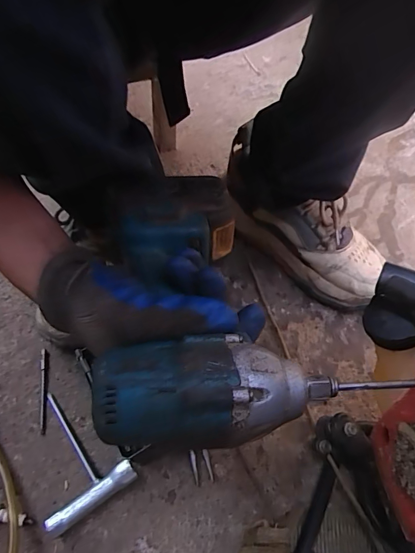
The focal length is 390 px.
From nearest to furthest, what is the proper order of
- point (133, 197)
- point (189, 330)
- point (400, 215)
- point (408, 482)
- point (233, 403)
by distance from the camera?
point (233, 403), point (189, 330), point (408, 482), point (133, 197), point (400, 215)

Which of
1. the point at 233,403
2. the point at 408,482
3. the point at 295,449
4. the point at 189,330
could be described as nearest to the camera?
the point at 233,403

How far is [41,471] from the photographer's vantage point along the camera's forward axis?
382 mm

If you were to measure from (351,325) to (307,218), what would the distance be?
0.151 metres

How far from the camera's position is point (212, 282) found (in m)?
0.279

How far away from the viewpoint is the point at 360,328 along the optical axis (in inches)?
20.04

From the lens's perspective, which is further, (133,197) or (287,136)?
(287,136)

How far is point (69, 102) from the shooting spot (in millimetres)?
232

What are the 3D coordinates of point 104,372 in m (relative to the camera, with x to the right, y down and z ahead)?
(-0.056, 0.053, 0.209)

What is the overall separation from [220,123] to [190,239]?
505 millimetres

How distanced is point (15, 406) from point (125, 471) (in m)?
0.155

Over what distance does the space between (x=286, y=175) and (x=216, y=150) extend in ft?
1.075

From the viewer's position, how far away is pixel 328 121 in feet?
1.216

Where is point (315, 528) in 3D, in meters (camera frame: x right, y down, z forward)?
(0.101, 0.235, 0.344)

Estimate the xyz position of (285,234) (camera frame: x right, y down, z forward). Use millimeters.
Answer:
(99, -51, 519)

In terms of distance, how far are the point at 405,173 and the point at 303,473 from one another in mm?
578

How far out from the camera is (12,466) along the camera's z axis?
38.1 cm

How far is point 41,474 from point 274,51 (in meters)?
0.944

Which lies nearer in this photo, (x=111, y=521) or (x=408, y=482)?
(x=408, y=482)

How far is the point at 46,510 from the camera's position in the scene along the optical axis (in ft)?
1.176

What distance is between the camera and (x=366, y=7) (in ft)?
1.059

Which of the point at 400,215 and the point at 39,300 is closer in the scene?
the point at 39,300

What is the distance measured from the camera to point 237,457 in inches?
15.72
